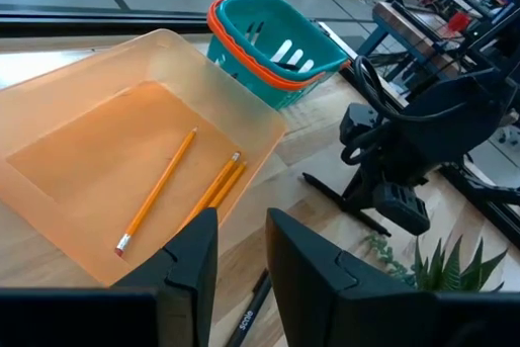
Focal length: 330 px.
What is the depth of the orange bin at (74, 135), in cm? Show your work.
True span ~ 25.9 cm
Edges: (12, 208), (238, 84)
Span in the image = sqrt((238 - 12)**2 + (208 - 84)**2) = 258 px
Depth = focal length * true span / span in the image = 330 * 25.9 / 258 = 33.1 cm
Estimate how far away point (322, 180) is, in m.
0.454
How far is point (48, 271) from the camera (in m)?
0.237
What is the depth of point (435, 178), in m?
0.617
